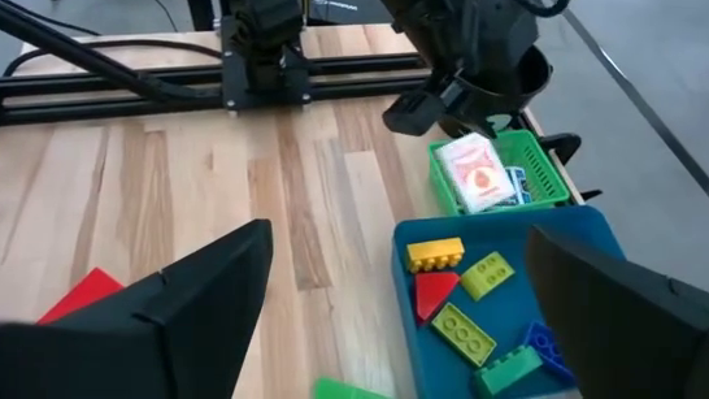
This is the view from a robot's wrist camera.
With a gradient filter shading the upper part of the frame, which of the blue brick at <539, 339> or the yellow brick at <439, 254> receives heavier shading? The yellow brick
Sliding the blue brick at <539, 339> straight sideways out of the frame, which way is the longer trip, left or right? Left
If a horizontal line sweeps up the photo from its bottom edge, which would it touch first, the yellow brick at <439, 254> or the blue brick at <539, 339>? The blue brick
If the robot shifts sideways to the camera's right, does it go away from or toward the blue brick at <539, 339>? Toward
